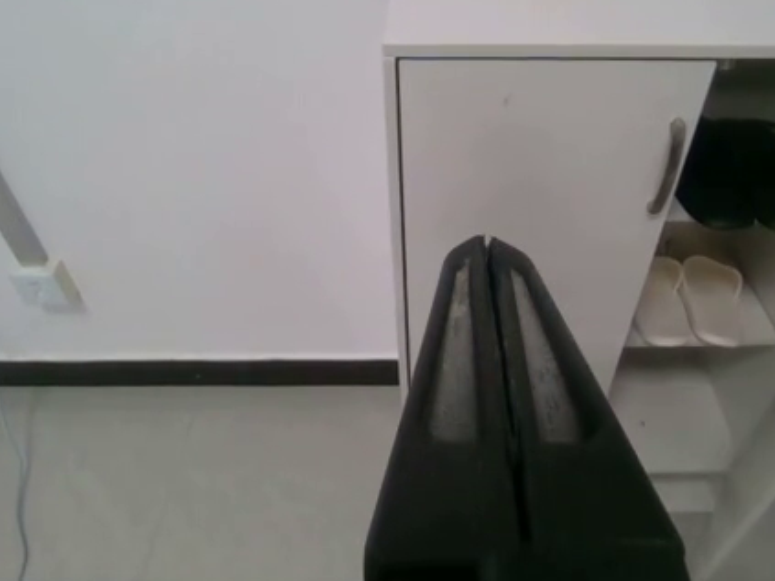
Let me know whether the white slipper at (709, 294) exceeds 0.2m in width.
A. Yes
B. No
B
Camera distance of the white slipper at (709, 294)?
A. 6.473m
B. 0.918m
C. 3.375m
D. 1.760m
B
